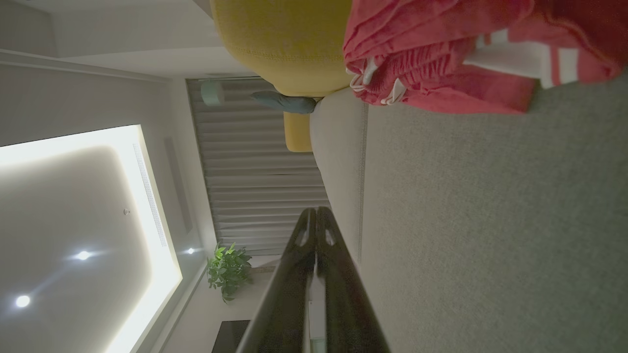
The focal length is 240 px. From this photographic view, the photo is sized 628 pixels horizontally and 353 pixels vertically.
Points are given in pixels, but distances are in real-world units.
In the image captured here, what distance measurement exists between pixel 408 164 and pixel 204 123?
405.2cm

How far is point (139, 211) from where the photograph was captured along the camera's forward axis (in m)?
2.86

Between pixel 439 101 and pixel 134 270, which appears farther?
pixel 134 270

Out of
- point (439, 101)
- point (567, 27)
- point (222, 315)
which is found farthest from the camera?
point (222, 315)

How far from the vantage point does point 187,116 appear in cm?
359.7

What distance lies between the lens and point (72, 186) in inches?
78.90

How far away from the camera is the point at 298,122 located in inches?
111.44

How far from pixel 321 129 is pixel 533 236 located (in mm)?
1404

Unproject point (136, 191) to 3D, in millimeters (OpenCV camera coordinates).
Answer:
(-2107, -56, 2817)

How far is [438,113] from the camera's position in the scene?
188 millimetres

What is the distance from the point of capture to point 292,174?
402.6 cm

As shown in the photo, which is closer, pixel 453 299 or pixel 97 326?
pixel 453 299

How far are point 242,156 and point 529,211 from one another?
4.03 meters

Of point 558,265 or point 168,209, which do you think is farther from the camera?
point 168,209

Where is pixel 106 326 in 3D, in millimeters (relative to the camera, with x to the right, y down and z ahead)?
(-2073, 1297, 2311)

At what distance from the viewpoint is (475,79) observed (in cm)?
13.0

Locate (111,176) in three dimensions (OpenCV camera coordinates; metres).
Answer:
(-2.099, -0.207, 2.447)

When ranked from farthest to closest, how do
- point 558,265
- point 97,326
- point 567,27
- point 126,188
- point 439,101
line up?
point 126,188, point 97,326, point 439,101, point 558,265, point 567,27

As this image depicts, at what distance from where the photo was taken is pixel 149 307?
296.8cm

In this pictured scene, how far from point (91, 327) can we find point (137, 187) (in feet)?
4.92

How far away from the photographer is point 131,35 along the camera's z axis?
5.198 ft

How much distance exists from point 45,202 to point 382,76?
2.66m

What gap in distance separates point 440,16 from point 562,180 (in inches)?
3.61
